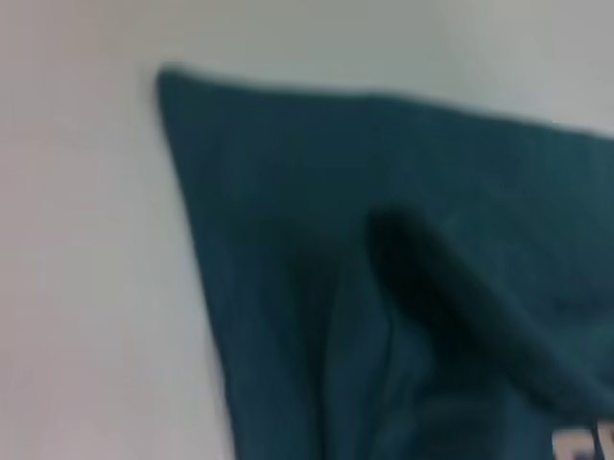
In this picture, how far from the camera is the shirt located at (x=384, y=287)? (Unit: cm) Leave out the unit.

34.9

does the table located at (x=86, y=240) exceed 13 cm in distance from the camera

Yes

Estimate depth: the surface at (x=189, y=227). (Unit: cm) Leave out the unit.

32.8

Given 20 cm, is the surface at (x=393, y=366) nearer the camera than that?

No

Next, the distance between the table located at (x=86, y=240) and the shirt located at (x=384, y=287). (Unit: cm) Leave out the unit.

16.9

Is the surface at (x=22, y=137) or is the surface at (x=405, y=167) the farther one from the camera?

surface at (x=405, y=167)

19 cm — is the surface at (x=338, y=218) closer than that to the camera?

No

